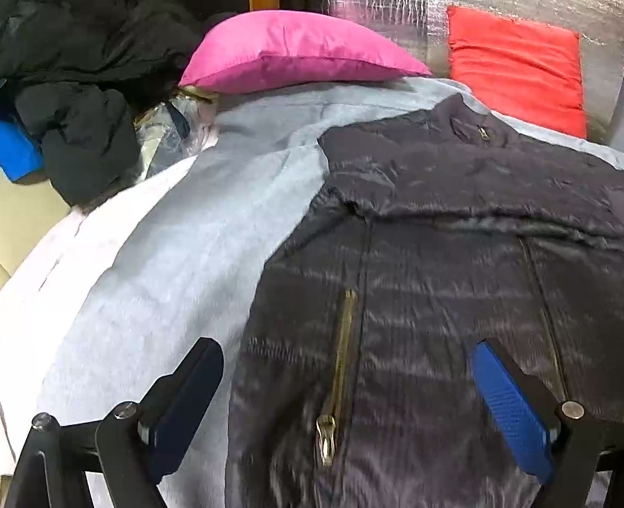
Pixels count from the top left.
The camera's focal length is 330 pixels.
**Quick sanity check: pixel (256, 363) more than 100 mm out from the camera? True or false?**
true

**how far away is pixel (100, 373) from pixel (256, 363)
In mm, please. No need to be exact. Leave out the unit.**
163

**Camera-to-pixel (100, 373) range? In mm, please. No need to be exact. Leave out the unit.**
246

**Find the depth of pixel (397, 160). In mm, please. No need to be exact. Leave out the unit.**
371

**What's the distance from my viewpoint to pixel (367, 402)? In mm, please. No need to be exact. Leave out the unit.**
201

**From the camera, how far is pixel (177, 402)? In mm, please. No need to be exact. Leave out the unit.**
80

